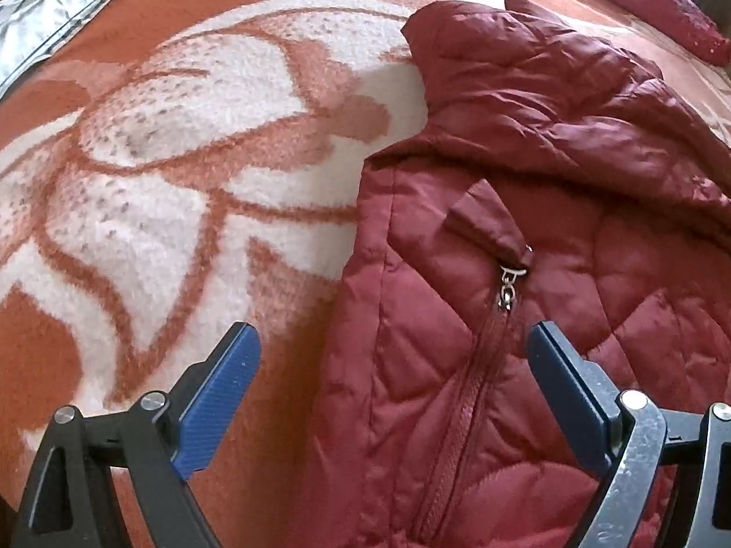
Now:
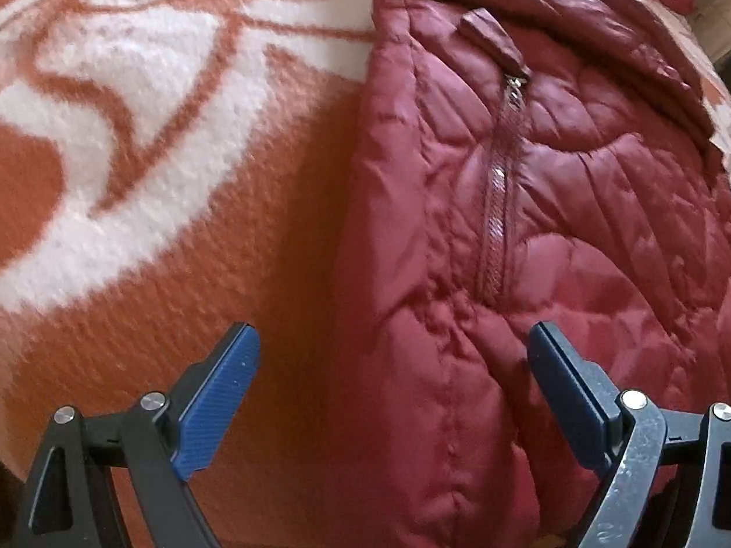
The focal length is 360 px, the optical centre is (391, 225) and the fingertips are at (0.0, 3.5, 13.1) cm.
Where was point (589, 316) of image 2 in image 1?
[538, 536]
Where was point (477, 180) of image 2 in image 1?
[436, 425]
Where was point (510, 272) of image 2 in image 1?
[453, 514]
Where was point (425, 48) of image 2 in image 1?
[403, 260]
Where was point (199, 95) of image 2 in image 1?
[184, 307]
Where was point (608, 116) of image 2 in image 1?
[622, 288]
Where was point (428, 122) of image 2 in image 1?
[383, 380]
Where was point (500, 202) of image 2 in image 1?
[459, 445]
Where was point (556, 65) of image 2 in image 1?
[567, 235]
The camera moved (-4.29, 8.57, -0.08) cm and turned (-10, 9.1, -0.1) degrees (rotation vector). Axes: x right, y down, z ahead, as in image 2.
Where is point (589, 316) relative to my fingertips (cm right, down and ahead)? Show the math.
In image 1: (538, 536)
Lens distortion: too large to triangulate
Depth ≈ 14.8 cm
Right of the camera ≈ 9.3 cm
Down from the camera ≈ 4.3 cm
From the fingertips = (right, down, depth) - fingertips = (9.3, 4.3, 14.8) - (0.0, 3.5, 13.1) = (9.3, 0.8, 1.7) cm
If I closed now, would that point be between the fingertips? no
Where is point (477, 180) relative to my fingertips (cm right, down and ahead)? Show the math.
In image 1: (436, 425)
Lens distortion: too large to triangulate
Depth ≈ 16.0 cm
Right of the camera = (x - centre x) · depth / focal length = (477 - 391) · 16.0 / 360 = 3.8 cm
Down from the camera = (y - centre y) · depth / focal length = (180 - 225) · 16.0 / 360 = -2.0 cm
From the fingertips = (right, down, depth) - fingertips = (3.8, -2.0, 16.0) - (0.0, 3.5, 13.1) = (3.8, -5.5, 2.9) cm
If I closed now, would that point be between the fingertips? no
